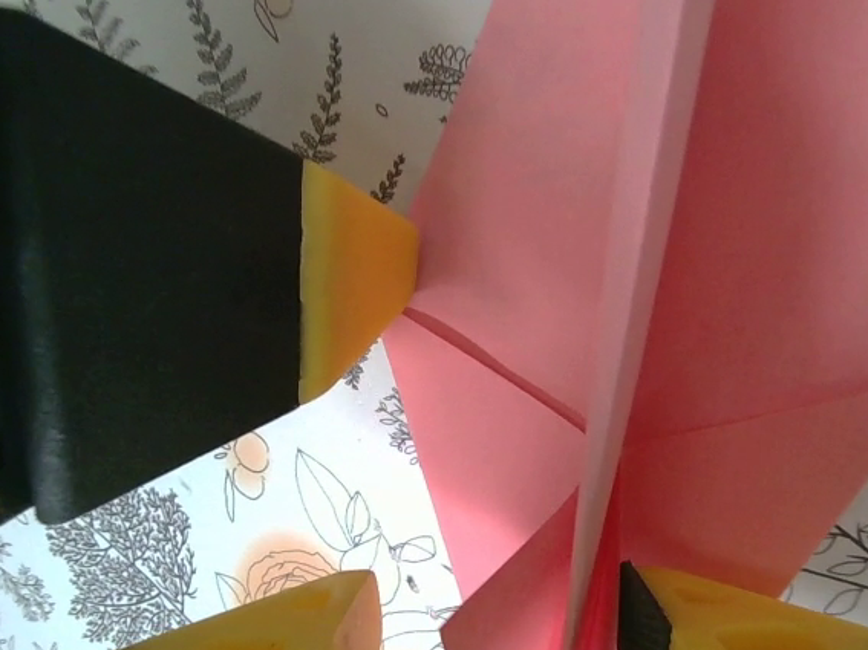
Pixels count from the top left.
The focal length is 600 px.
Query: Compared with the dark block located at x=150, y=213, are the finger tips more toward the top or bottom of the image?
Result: The finger tips are closer to the bottom edge than the dark block located at x=150, y=213.
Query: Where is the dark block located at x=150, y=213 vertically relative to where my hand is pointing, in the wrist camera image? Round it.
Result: Approximately 6 centimetres up.
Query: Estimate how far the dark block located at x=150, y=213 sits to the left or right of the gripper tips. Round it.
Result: That's 4 centimetres to the left.
